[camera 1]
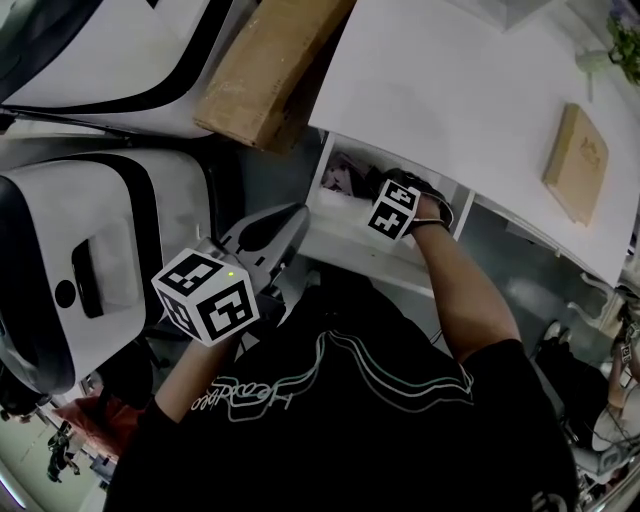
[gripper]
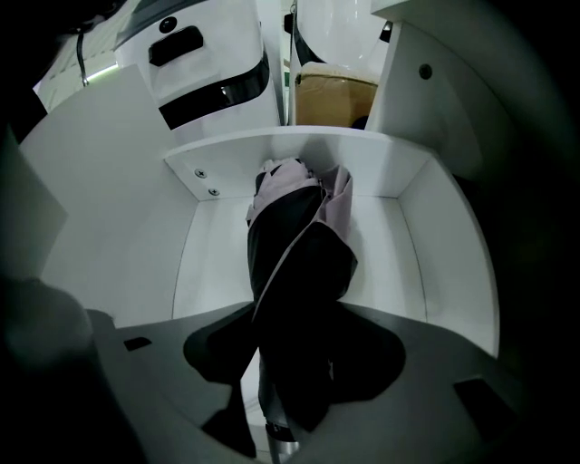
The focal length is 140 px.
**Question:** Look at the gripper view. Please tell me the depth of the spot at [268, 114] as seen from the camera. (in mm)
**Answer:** 355

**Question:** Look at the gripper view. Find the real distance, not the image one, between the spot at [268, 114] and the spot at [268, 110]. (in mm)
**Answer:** 15

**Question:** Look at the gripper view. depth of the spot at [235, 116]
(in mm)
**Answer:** 322

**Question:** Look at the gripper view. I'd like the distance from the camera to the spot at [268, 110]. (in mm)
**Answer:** 343

